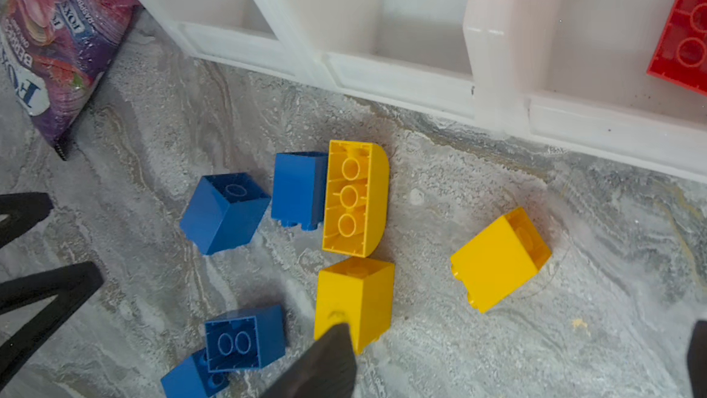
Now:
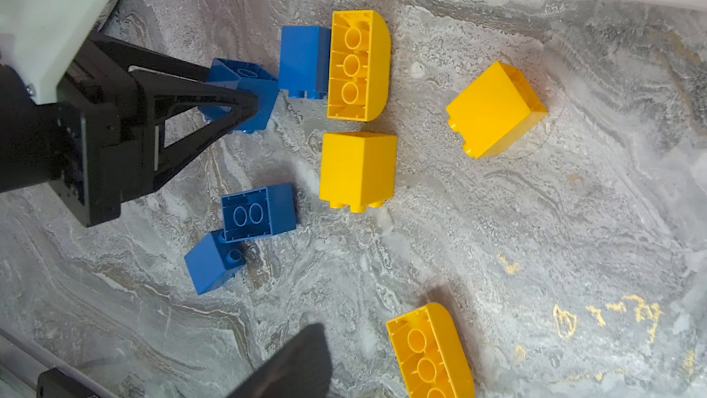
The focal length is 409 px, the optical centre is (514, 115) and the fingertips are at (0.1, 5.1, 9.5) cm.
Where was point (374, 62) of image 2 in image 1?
[373, 196]
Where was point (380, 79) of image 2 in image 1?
[379, 212]
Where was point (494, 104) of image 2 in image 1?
[499, 259]
